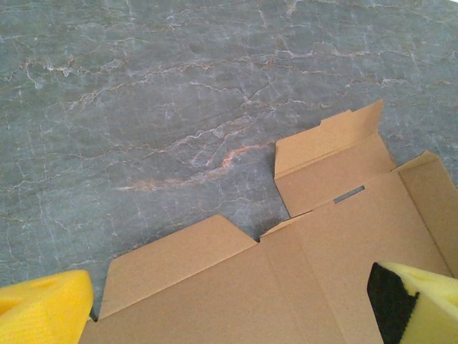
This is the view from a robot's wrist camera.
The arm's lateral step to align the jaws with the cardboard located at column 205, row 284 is 0.7 inches left.
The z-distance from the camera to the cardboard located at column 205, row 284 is 9.1 inches.
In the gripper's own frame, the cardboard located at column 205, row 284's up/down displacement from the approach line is 4.4 inches down.
